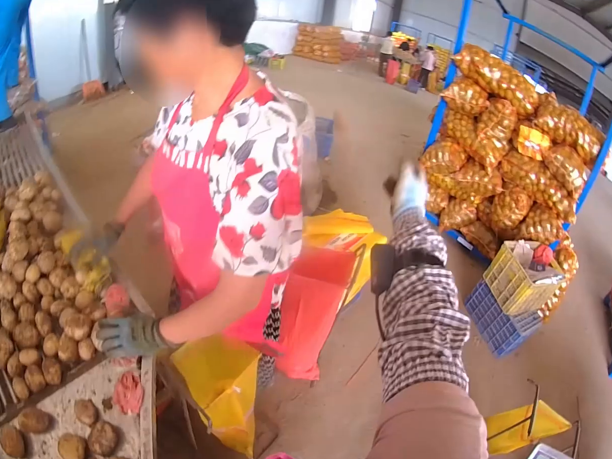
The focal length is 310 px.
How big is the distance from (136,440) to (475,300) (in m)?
2.338

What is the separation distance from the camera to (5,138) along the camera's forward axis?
3.829 ft

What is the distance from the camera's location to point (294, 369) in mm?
1417

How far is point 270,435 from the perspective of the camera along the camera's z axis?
3.878 ft

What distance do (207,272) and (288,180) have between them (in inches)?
10.23

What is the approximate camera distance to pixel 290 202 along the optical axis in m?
0.498

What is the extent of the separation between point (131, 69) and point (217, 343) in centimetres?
78.9

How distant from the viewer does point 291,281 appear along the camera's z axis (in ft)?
3.473

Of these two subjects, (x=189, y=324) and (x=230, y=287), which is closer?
(x=230, y=287)

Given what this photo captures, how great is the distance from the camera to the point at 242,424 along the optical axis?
95.2 centimetres

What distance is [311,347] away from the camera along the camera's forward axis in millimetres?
1312

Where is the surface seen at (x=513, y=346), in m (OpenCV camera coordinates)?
(1.507, 0.780, 1.717)

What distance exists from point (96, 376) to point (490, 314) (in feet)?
7.872

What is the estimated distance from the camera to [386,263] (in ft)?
1.385

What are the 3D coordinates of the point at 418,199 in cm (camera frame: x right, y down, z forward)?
(19.6, -5.4, 51.3)

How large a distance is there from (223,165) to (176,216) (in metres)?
0.153

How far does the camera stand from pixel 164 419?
3.526 feet

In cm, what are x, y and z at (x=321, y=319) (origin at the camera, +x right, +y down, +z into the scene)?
(6.7, 35.8, 120.1)

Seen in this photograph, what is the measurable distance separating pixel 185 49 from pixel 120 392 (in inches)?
25.77
